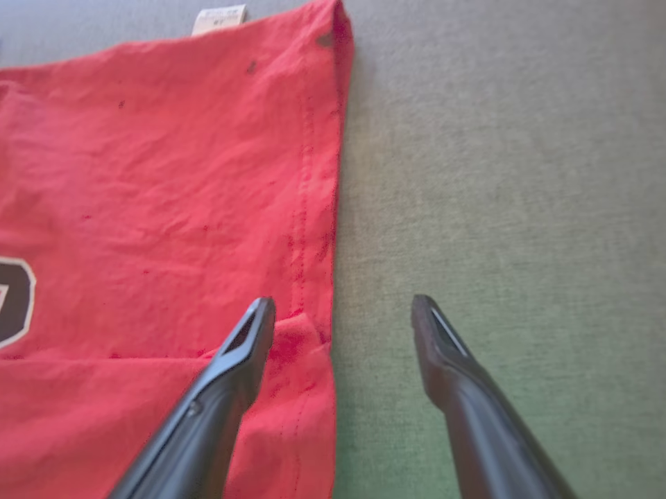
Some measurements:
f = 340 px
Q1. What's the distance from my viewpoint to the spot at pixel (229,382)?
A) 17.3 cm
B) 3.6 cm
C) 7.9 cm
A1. C)

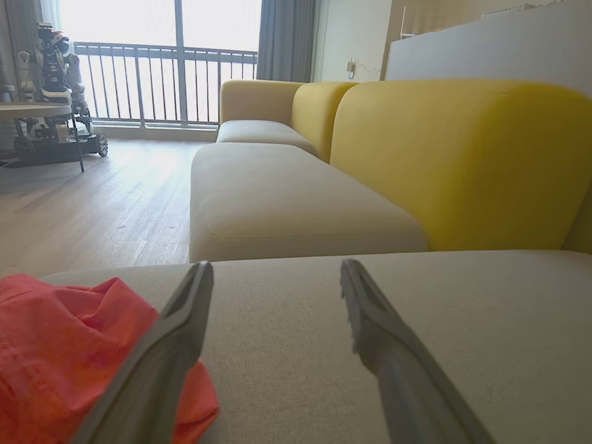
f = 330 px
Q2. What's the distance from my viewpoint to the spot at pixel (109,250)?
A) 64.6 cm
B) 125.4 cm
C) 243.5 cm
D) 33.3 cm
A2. B)

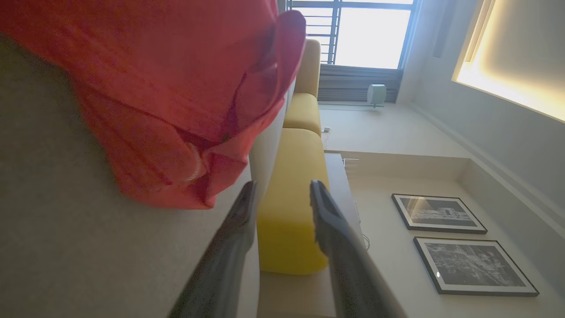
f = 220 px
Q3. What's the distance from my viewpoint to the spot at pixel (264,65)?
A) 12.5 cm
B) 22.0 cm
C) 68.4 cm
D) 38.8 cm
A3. A)

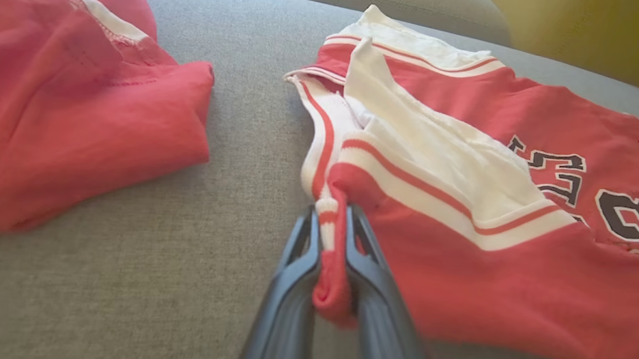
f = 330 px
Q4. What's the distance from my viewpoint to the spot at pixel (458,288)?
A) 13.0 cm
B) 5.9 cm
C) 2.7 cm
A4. A)

